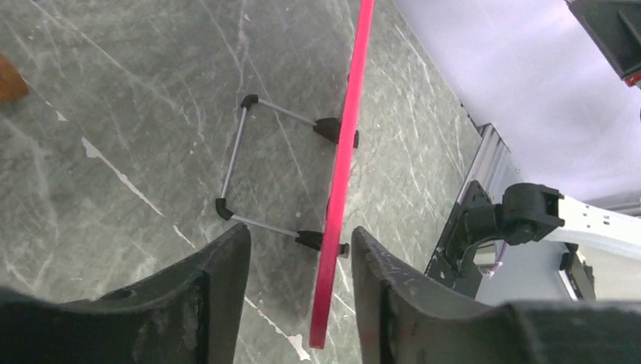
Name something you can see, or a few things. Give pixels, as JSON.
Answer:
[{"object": "wire stand", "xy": [233, 157]}]

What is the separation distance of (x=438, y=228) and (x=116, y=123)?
49.9 cm

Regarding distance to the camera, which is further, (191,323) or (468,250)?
(468,250)

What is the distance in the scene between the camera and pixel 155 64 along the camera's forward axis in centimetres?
37.1

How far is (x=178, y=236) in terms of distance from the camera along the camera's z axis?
344 mm

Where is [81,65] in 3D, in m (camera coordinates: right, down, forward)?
(-0.227, -0.110, 0.327)

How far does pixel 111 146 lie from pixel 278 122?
19.6cm

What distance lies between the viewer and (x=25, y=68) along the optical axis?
0.30 metres

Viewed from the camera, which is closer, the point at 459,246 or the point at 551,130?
the point at 459,246

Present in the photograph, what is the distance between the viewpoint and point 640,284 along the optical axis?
0.91 m

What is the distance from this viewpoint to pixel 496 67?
0.72 meters

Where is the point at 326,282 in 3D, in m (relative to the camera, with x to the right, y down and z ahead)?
(0.002, 0.034, 0.119)

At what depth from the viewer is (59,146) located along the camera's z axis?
30.1 cm

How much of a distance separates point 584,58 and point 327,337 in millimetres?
658

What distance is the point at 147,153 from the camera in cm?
34.4

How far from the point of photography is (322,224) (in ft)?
1.49

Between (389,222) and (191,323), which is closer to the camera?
(191,323)

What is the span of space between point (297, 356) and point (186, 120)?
28.8cm
